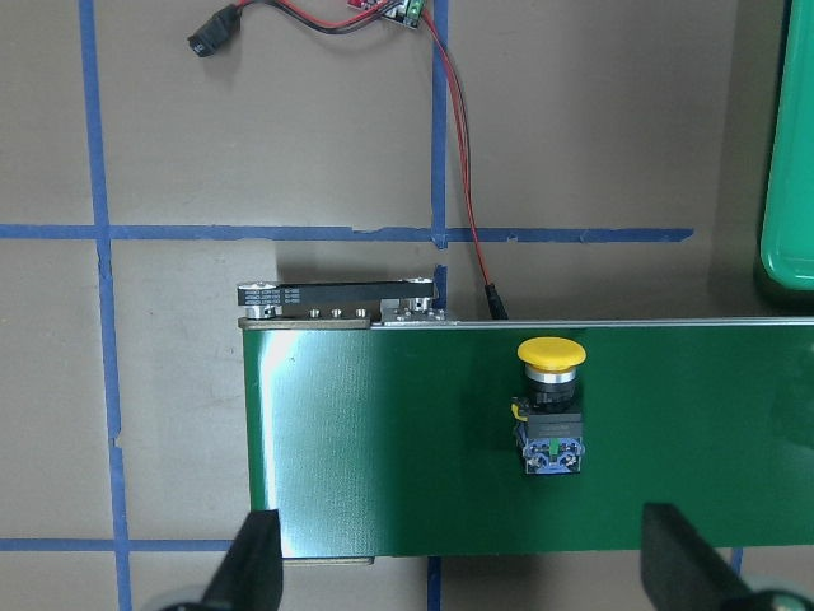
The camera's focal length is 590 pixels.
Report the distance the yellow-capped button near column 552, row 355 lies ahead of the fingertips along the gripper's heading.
18.7 centimetres ahead.
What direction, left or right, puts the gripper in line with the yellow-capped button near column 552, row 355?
For the yellow-capped button near column 552, row 355, it's right.
